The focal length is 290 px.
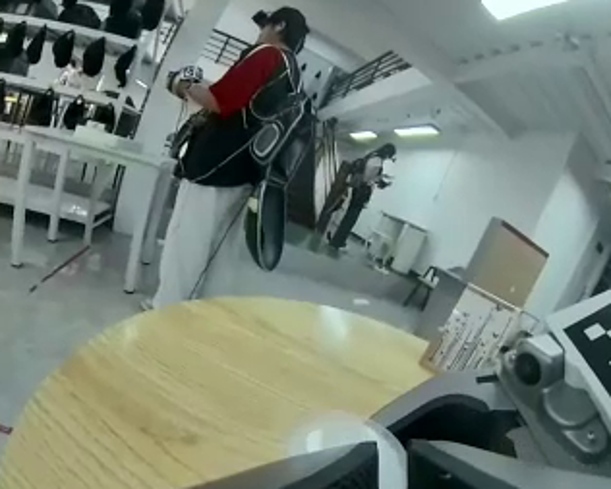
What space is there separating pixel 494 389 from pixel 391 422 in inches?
2.53

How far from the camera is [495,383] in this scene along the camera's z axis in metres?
0.132

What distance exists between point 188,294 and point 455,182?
421.5 cm

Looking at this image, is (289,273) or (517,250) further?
(289,273)

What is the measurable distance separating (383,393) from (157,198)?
83.78 inches

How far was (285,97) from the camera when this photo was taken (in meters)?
1.166

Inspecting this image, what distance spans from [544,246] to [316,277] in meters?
2.847

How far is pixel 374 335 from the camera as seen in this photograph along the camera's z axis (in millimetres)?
431

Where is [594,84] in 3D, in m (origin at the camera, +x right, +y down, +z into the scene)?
(2.398, -1.632, 1.718)

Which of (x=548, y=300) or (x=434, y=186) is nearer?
(x=548, y=300)

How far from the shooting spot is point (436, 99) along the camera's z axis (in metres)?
4.025

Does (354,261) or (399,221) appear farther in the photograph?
(399,221)

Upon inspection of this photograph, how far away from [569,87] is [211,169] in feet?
10.931

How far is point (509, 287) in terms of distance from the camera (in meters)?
2.289

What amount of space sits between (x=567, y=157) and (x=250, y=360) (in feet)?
13.237

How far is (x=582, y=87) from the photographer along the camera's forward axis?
1.957 m

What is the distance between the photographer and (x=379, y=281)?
12.130 feet

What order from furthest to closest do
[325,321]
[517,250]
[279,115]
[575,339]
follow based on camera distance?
1. [517,250]
2. [279,115]
3. [325,321]
4. [575,339]

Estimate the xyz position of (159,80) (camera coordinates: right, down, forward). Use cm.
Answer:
(-126.5, -139.4, 239.2)

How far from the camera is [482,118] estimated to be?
133.67 inches

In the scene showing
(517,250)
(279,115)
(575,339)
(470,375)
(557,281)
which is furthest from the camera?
(557,281)

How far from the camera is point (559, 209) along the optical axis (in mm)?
2738

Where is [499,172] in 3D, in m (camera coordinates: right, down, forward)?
(2.599, -1.111, 3.487)
